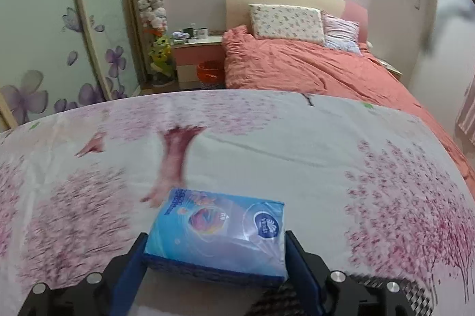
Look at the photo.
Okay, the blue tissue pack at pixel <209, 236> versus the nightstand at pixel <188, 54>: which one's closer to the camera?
The closer one is the blue tissue pack.
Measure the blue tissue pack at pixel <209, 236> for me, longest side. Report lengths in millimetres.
68 millimetres end to end.
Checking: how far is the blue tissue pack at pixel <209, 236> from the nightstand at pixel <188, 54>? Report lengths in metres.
1.798 metres or so.
